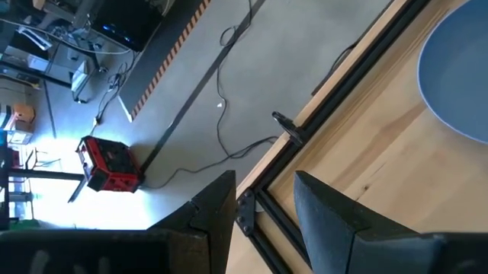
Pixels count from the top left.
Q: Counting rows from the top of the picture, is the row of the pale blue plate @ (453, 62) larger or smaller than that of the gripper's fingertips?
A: Smaller
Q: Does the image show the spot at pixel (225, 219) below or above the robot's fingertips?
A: Below
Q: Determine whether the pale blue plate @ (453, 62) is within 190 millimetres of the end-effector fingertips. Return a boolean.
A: False
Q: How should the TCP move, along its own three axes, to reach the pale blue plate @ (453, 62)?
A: Right by 254 millimetres, up by 42 millimetres, forward by 231 millimetres
